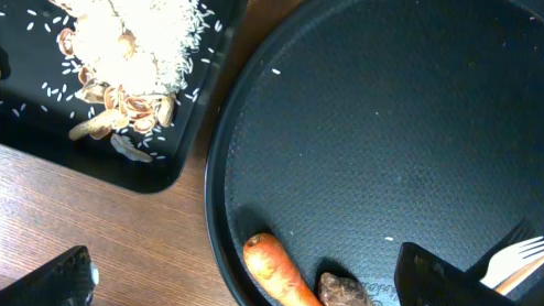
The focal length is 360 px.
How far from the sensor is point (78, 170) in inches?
9.31

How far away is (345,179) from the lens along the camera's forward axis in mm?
306

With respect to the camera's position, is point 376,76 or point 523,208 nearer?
point 376,76

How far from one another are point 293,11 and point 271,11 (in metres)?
0.025

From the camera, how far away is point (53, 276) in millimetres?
75

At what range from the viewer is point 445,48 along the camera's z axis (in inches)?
11.48

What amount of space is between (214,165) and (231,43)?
3.60 inches

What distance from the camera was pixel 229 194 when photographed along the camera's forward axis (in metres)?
0.294

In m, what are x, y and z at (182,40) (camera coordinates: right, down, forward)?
(-0.067, -0.085, 0.260)

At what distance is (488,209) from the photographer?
0.332 metres

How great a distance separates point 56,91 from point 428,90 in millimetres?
294

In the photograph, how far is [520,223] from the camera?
0.340 meters

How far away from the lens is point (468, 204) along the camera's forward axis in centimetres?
32.8

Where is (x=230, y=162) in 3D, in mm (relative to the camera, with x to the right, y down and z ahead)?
(-34, 7, 288)

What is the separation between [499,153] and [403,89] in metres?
0.107

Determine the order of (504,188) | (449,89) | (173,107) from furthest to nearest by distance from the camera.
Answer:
(504,188) > (449,89) > (173,107)

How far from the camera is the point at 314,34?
0.274 m

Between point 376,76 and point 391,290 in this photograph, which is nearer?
point 376,76

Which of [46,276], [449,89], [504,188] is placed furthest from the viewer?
[504,188]

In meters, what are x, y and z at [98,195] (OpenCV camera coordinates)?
(-0.141, 0.035, 0.283)

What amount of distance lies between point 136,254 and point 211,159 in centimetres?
11.3

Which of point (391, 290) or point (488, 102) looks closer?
point (488, 102)
